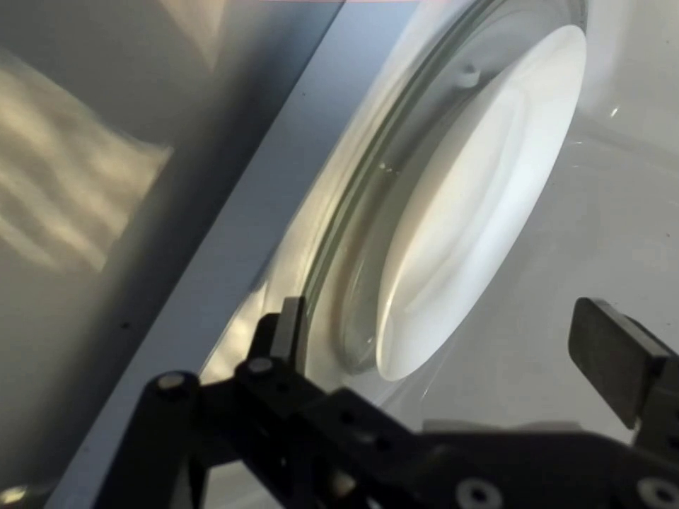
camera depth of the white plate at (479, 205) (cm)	28.8
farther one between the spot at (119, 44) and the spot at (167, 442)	spot at (119, 44)
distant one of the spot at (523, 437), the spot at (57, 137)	spot at (57, 137)
